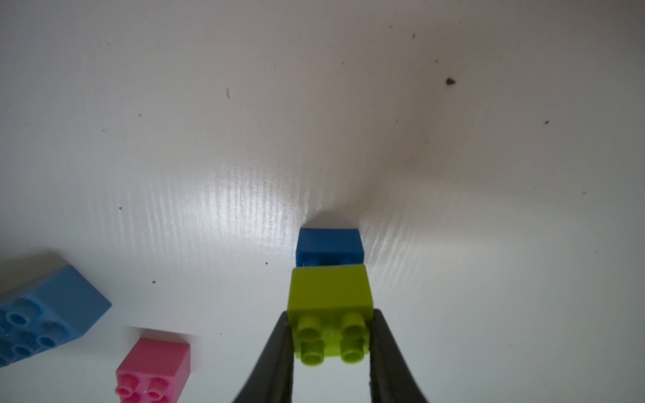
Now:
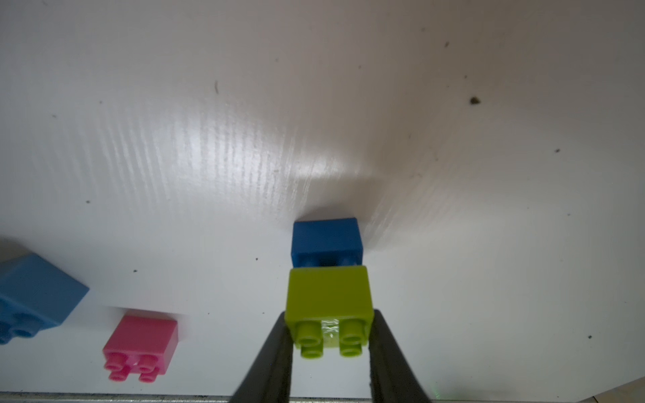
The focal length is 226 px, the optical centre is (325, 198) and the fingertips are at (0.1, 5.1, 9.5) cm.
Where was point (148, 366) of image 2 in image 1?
[157, 390]
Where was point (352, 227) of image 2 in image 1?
[354, 235]
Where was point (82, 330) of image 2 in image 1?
[100, 356]
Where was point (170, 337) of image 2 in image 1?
[182, 361]
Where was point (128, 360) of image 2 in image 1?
[138, 385]
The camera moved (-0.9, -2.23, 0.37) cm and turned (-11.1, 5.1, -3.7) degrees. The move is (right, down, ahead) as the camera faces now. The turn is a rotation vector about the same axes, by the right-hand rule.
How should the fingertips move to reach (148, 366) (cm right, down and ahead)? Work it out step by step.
Match in image 1: (157, 390)
Lens distortion: small
With the camera's turn undone = (157, 390) rotated by (11.1, -5.1, 3.7) degrees = (138, 324)
Disparity in y = 324 - 366 = -42 px
Pixels from centre = 324 - 198 = 126 px
Depth = (focal length · move down - pixels from centre · move ahead) / disparity = (226 · (-2.23) - 126 · 0.37) / (-42) = (-503.98 - 46.62) / (-42) = -550.6 / (-42) = 13.1 cm
Right of the camera ≈ -10.4 cm
Down from the camera ≈ 9.1 cm
Offset = (right, down, depth) - fingertips = (-10.4, 9.1, 13.1) - (0.1, 5.1, 9.5) = (-10.5, 4.0, 3.6) cm
Between the fingers? no
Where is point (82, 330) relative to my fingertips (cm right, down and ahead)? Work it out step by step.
Match in image 1: (100, 356)
Lens distortion: small
With the camera's turn undone = (100, 356) rotated by (11.1, -5.1, 3.7) degrees = (75, 295)
Disparity in y = 295 - 330 = -35 px
Pixels from centre = 295 - 198 = 97 px
Depth = (focal length · move down - pixels from centre · move ahead) / disparity = (226 · (-2.23) - 97 · 0.37) / (-35) = (-503.98 - 35.89) / (-35) = -539.87 / (-35) = 15.4 cm
Right of the camera ≈ -16.6 cm
Down from the camera ≈ 8.4 cm
Offset = (right, down, depth) - fingertips = (-16.6, 8.4, 15.4) - (0.1, 5.1, 9.5) = (-16.7, 3.3, 5.9) cm
Between the fingers? no
